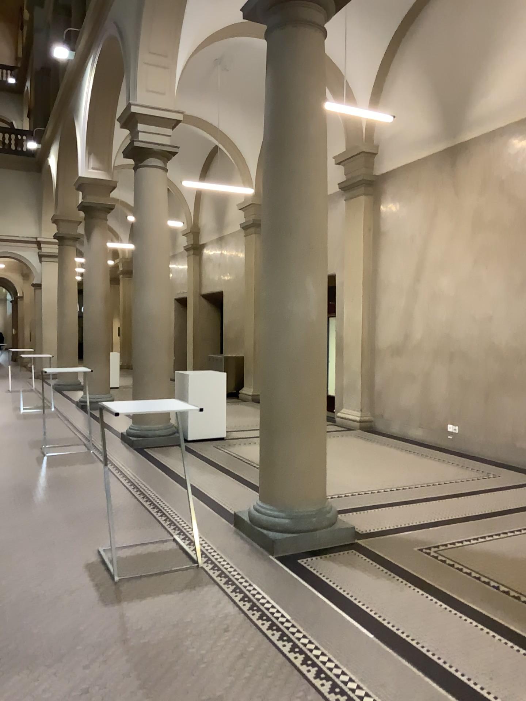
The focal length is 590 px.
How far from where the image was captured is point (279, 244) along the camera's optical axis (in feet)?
14.6

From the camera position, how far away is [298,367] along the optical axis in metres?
4.42

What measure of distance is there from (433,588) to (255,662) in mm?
1394

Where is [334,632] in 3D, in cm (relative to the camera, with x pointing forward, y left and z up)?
(314, -39, -155)

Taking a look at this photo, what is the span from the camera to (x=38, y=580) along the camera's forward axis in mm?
3756

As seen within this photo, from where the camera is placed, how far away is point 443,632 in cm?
315

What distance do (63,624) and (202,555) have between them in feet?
3.91

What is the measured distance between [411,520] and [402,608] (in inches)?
59.4

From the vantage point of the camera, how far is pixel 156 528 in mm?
4715

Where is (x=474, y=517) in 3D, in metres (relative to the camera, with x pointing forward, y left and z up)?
(4.91, -1.78, -1.47)

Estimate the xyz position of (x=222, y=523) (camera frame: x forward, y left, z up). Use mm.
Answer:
(4824, 329, -1484)

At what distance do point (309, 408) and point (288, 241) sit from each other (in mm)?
1274

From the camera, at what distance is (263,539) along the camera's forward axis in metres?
4.32

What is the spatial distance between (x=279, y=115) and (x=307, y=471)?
8.90 feet

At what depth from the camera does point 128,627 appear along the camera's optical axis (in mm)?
3189

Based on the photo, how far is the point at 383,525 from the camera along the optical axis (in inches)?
188

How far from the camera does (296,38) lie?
4418 millimetres
